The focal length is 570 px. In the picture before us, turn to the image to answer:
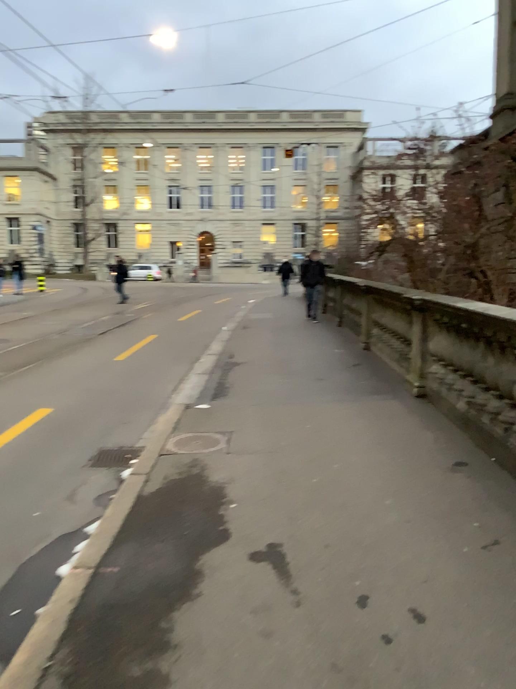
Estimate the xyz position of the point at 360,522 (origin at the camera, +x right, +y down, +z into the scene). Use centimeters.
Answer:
(59, 105, 323)

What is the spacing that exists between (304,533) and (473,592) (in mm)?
929

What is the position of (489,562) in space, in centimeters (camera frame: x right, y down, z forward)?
(113, 109, 276)

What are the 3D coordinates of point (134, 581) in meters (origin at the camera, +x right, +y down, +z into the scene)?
(-0.58, 1.16, 2.70)

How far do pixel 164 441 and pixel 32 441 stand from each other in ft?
3.84

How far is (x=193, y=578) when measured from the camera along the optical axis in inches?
107

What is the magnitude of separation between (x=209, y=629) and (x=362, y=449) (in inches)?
91.9

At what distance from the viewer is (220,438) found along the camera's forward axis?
475 centimetres

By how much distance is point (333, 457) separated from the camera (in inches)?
168

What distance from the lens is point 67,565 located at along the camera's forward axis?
2951mm

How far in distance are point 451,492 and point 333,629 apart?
5.18 feet

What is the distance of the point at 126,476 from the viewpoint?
4078 millimetres

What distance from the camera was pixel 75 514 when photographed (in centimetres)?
360

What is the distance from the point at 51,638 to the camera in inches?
91.4

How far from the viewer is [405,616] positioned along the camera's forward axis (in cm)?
238

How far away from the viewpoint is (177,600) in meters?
2.54
